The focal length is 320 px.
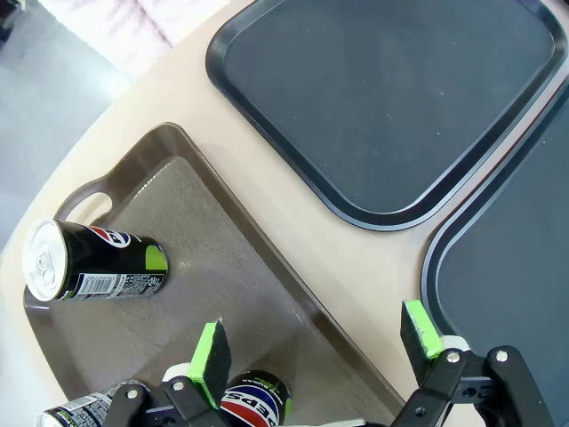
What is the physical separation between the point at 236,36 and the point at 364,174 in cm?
19.0

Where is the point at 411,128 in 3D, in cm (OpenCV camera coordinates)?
(10.3, -7.3, 24.1)

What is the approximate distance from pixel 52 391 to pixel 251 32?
47.9 cm

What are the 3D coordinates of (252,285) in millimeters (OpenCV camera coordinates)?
(-25, 53, 249)

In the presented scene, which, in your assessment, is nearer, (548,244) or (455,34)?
(548,244)

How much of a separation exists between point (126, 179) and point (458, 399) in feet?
0.98

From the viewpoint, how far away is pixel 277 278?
246mm

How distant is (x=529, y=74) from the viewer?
8.75 inches

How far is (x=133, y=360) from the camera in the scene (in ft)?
0.86

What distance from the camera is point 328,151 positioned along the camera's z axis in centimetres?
25.3

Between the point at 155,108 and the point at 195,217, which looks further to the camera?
the point at 155,108

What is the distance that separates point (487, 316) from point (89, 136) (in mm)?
432

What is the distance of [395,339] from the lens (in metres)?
0.22

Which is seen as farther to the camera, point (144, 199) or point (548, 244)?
point (144, 199)

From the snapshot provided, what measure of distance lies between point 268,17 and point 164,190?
0.20 m

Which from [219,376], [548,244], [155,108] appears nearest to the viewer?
[219,376]

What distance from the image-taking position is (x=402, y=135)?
0.794ft

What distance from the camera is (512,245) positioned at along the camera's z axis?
212 mm

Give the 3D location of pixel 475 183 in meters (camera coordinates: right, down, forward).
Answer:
(0.152, -0.027, 0.225)

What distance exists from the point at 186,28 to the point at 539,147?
0.43 meters

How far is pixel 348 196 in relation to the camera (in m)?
0.24

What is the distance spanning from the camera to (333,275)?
241mm

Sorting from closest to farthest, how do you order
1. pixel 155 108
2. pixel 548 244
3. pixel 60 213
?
1. pixel 548 244
2. pixel 60 213
3. pixel 155 108
